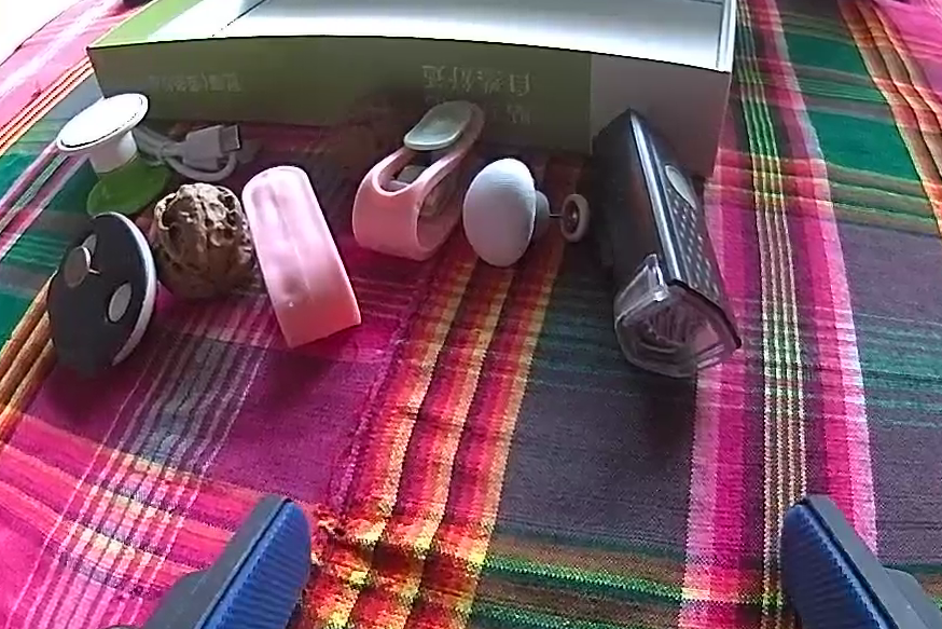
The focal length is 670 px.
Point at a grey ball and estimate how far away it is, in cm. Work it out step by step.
Location: (502, 214)
Endpoints: (470, 245), (535, 180)
Size in the image = √((535 − 470)² + (245 − 180)²) = 92 px
Real size ≈ 2.2 cm
Distance = focal length × real size / size in the image = 670 × 2.2 / 92 = 16.0 cm
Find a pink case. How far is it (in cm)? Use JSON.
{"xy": [303, 257], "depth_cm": 14.0}
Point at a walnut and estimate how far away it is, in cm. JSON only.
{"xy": [206, 241], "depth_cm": 14.6}
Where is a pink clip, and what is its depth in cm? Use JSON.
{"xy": [421, 187], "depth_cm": 15.6}
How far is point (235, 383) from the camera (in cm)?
14.4
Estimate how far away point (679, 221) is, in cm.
13.9
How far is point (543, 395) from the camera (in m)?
0.141
